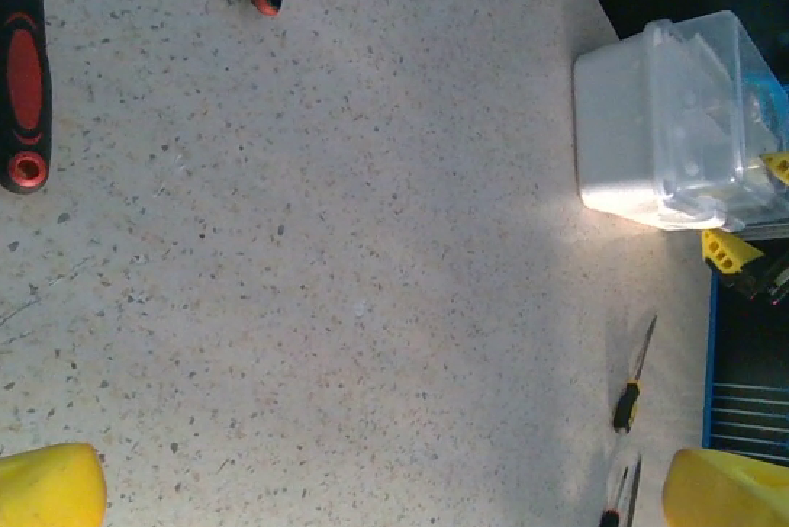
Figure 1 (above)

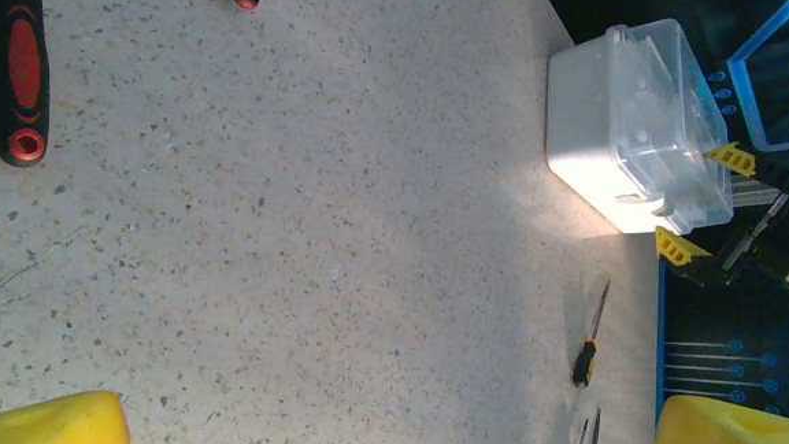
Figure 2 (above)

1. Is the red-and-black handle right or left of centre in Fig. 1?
left
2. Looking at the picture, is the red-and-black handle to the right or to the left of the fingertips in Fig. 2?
left
